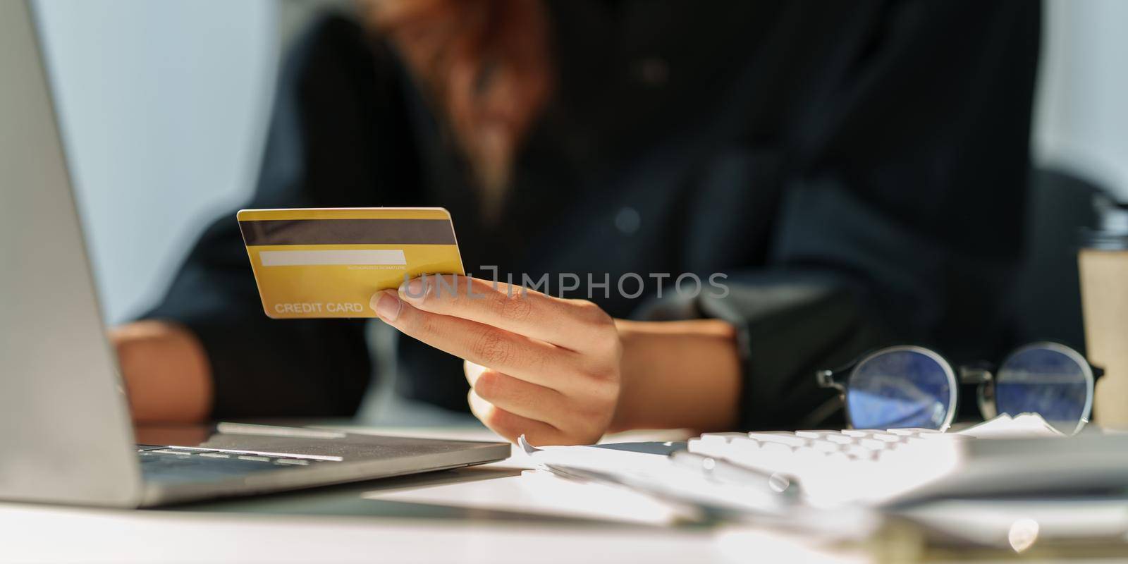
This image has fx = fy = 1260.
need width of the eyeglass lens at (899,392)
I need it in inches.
around 2.1 inches

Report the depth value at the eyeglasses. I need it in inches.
around 25.0 inches

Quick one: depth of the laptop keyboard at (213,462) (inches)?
around 19.4 inches

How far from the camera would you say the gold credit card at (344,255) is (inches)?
around 19.9 inches

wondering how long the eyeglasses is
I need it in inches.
around 5.5 inches

